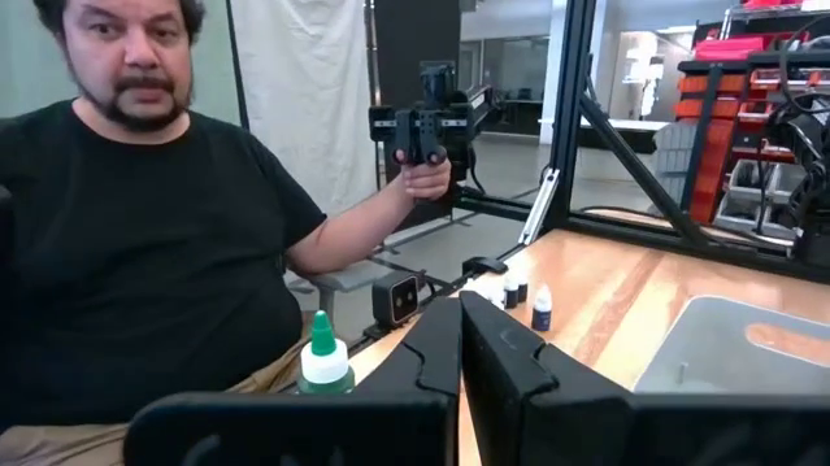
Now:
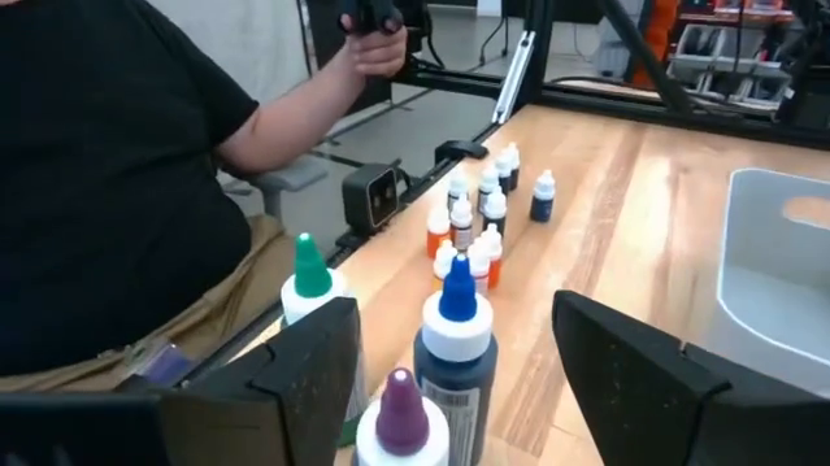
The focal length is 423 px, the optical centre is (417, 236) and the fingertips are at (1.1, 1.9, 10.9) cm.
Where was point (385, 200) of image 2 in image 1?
[406, 302]
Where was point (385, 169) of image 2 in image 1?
[408, 276]
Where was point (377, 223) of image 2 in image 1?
[398, 320]
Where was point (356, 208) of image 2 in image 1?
[381, 306]
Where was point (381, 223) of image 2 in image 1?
[401, 320]
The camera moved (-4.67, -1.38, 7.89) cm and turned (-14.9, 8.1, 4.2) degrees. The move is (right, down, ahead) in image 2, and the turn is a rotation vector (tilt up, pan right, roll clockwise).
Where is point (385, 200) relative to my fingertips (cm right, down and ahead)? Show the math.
Match in image 1: (406, 302)
Lens distortion: small
Corrected for the turn = (406, 302) rotated by (14.9, -8.1, -4.2) degrees = (346, 194)
Disparity in x = 346 − 385 = -39 px
Pixels from centre = 346 − 417 = -71 px
Depth = (focal length × move right − pixels from centre × move ahead) ÷ disparity = (423 × (-4.67) − (-71) × 7.89) ÷ (-39) = (-1975.41 − (-560.19)) ÷ (-39) = -1415.22 ÷ (-39) = 36.3 cm
Right of the camera = (x − centre x) × depth ÷ focal length = (385 − 417) × 36.3 ÷ 423 = -2.7 cm
Down from the camera = (y − centre y) × depth ÷ focal length = (200 − 236) × 36.3 ÷ 423 = -3.1 cm
Offset = (right, down, depth) − fingertips = (-2.7, -3.1, 36.3) − (1.1, 1.9, 10.9) = (-3.8, -5.0, 25.4) cm
Would closing now pinch that exact spot? no
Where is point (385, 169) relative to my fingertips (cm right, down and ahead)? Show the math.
Match in image 1: (408, 276)
Lens distortion: small
Corrected for the turn = (408, 276) rotated by (14.9, -8.1, -4.2) degrees = (346, 168)
Disparity in x = 346 − 385 = -39 px
Pixels from centre = 346 − 417 = -71 px
Depth = (focal length × move right − pixels from centre × move ahead) ÷ disparity = (423 × (-4.67) − (-71) × 7.89) ÷ (-39) = (-1975.41 − (-560.19)) ÷ (-39) = -1415.22 ÷ (-39) = 36.3 cm
Right of the camera = (x − centre x) × depth ÷ focal length = (385 − 417) × 36.3 ÷ 423 = -2.7 cm
Down from the camera = (y − centre y) × depth ÷ focal length = (169 − 236) × 36.3 ÷ 423 = -5.7 cm
Offset = (right, down, depth) − fingertips = (-2.7, -5.7, 36.3) − (1.1, 1.9, 10.9) = (-3.8, -7.6, 25.4) cm
Would closing now pinch that exact spot? no
